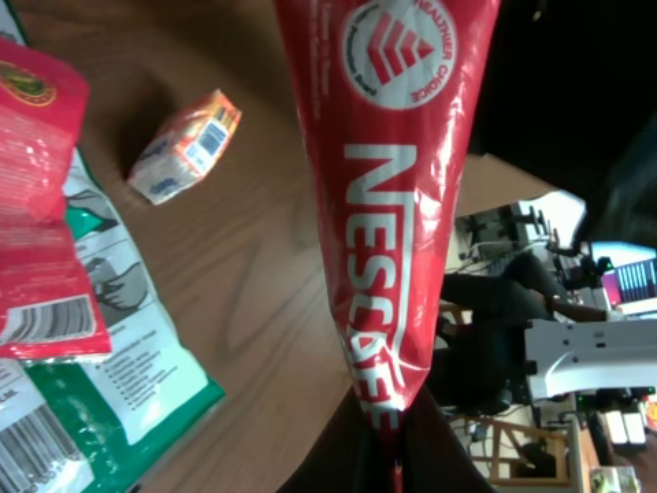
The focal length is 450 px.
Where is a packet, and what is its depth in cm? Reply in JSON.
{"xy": [177, 162], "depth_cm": 26.4}
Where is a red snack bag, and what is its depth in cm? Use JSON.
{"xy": [18, 306], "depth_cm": 17.0}
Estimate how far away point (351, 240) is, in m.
0.07
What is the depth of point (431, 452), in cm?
6.4
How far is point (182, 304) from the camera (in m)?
0.30
